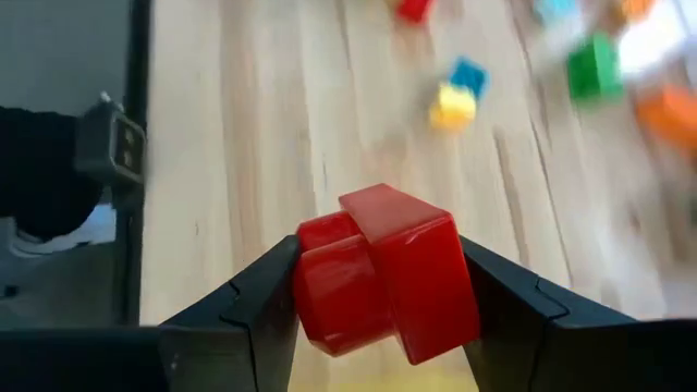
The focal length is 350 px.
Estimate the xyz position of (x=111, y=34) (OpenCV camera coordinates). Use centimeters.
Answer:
(-21.9, -14.9, 32.7)

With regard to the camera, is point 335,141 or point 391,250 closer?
point 391,250

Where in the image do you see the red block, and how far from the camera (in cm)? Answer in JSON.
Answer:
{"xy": [383, 285], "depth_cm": 7.9}

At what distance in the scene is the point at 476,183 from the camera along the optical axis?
1.080ft

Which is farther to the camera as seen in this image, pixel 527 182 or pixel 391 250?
pixel 527 182

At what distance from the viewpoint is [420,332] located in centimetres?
7.7

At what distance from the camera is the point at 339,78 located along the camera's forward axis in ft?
1.12

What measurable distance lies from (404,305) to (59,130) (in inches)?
13.30

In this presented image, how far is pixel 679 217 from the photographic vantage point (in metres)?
0.34

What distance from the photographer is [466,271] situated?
7.8 centimetres

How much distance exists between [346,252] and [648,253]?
379mm

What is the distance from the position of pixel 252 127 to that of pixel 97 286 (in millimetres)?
177

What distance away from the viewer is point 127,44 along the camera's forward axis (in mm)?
326

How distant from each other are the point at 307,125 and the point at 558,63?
27.6 cm

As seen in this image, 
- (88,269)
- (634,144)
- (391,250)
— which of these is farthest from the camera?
(634,144)

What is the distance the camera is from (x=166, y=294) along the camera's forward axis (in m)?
0.28

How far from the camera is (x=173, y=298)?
0.28 meters

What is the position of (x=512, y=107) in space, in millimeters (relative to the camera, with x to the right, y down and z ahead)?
(166, -88, 354)
